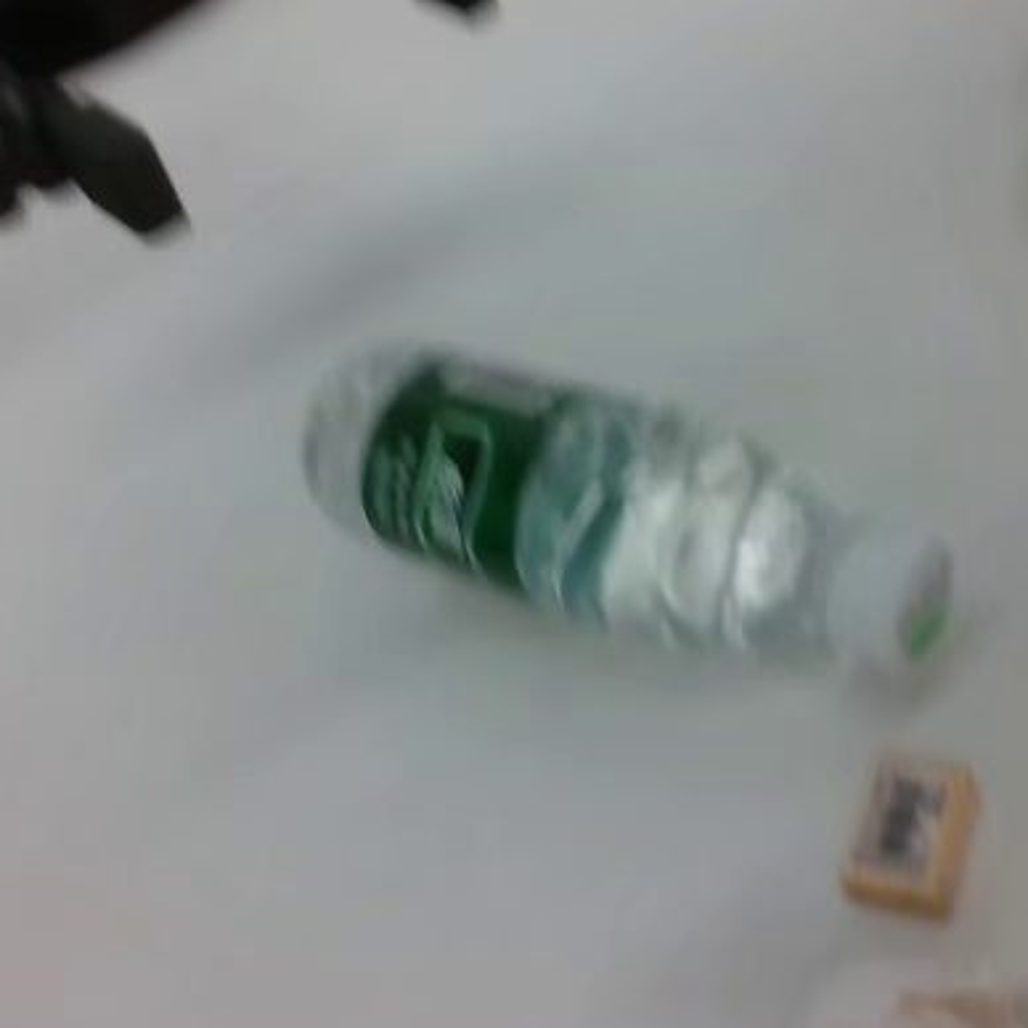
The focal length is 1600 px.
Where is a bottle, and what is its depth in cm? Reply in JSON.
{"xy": [600, 515], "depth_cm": 38.4}
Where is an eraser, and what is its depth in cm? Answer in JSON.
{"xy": [907, 838], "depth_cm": 34.6}
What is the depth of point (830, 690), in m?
0.39
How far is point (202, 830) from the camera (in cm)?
42.7
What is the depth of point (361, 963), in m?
0.39
